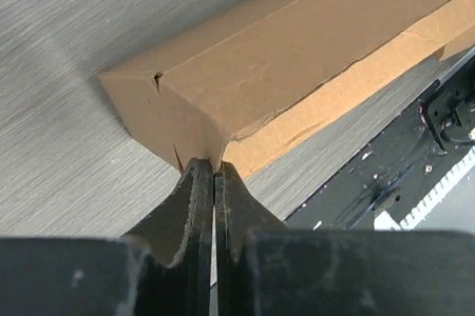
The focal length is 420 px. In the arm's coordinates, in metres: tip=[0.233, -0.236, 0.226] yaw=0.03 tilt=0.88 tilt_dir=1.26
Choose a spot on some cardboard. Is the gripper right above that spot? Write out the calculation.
Cardboard: at (249, 82)
Going straight down, the gripper lands at: (130, 129)
Gap right in the picture ≈ 0.019 m
Gap up in the picture ≈ 0.030 m
Picture right, in the arm's axes = (cos(yaw), sin(yaw)) = (cos(0.03), sin(0.03)) = (1.000, 0.030)
Picture up, in the arm's axes = (-sin(yaw), cos(yaw)) = (-0.030, 1.000)
Move = gap right × picture right + gap up × picture up = 0.019 × (1.000, 0.030) + 0.030 × (-0.030, 1.000) = (0.018, 0.031) m
New position = tip + move = (0.233, -0.236) + (0.018, 0.031) = (0.251, -0.205) m
Distance to move = √(0.018² + 0.031²) = 0.036 m
Lined up (within 0.02 m)? 0.036 ≥ 0.02, so no
